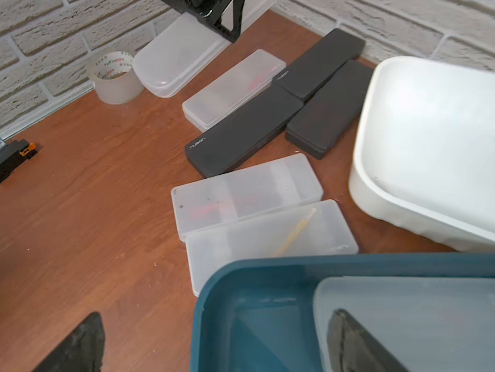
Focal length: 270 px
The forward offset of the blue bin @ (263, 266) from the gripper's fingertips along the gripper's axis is 14 cm.
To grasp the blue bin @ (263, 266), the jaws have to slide right.
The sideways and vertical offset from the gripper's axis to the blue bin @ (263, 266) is 4 cm right and 11 cm down.
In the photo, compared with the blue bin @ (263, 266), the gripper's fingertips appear lower.
